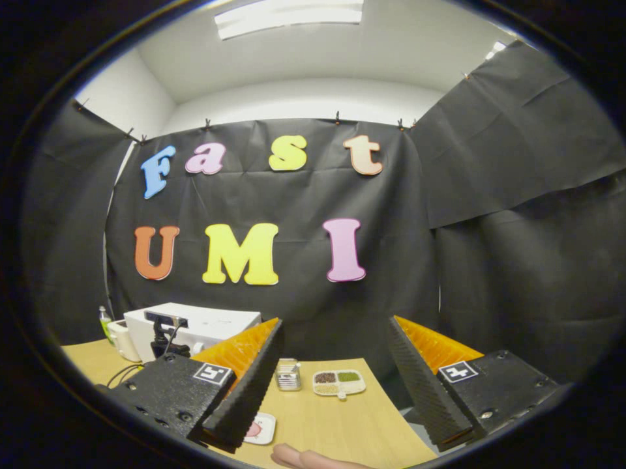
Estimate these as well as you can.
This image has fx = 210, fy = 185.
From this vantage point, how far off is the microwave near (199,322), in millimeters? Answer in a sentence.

Measured from the camera, the microwave near (199,322) is 504 mm away.

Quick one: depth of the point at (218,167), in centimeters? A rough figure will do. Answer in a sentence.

Looking through the camera, the point at (218,167) is about 96 cm away.

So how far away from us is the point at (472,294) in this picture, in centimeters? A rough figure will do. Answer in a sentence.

The point at (472,294) lies at roughly 61 cm from the camera.

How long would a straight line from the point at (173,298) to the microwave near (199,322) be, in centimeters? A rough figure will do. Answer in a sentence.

The distance from the point at (173,298) to the microwave near (199,322) is 42 cm.

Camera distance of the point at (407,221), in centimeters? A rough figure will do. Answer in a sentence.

The camera is separated from the point at (407,221) by 93 cm.

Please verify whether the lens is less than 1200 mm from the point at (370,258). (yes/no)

yes

